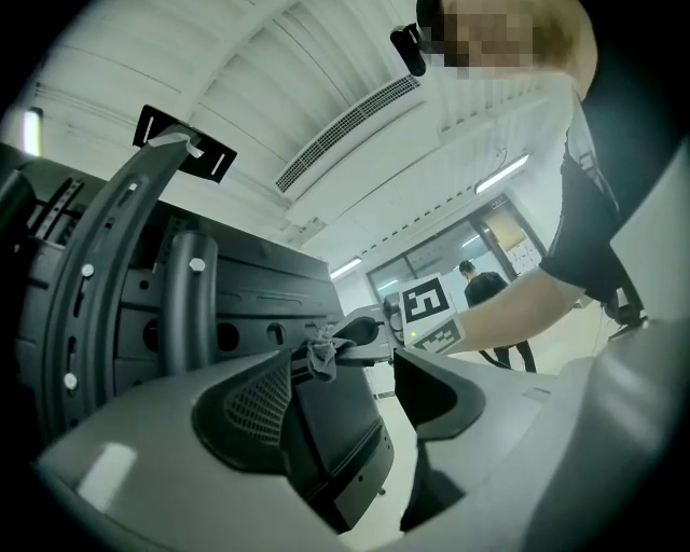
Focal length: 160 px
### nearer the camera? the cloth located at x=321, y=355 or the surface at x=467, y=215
the cloth located at x=321, y=355

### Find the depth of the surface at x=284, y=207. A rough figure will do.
1.7 m

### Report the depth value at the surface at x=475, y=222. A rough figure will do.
2.8 m

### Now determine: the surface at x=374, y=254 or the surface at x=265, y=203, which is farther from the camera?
the surface at x=374, y=254

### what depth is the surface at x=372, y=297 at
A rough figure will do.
3.6 m

